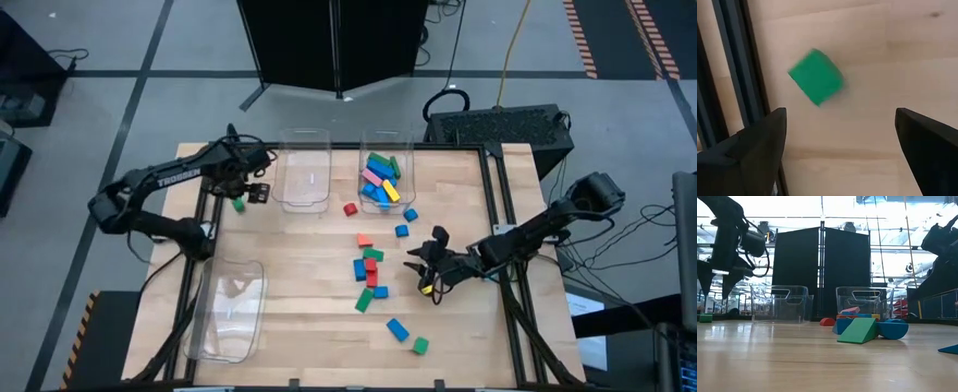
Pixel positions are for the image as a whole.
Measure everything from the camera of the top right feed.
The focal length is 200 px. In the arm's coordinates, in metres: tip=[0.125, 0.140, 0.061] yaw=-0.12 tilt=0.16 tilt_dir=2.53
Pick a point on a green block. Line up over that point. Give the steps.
Green block: at (816, 76)
Going straight down, the gripper lands at: (844, 83)
Offset right in the image ≈ -0.022 m
Offset up in the image ≈ 0.010 m
Image right, in the arm's axes = (cos(yaw), sin(yaw)) = (cos(-0.12), sin(-0.12)) = (0.993, -0.120)
Image up, in the arm's axes = (-sin(yaw), cos(yaw)) = (0.120, 0.993)
Move = offset right × image right + offset up × image up = -0.022 × (0.993, -0.120) + 0.010 × (0.120, 0.993) = (-0.021, 0.013) m
New position = tip + move = (0.125, 0.140) + (-0.021, 0.013) = (0.104, 0.153) m
Distance to move = √((-0.021)² + 0.013²) = 0.025 m
Already lined up (within 0.02 m)? 0.025 ≥ 0.02, so no
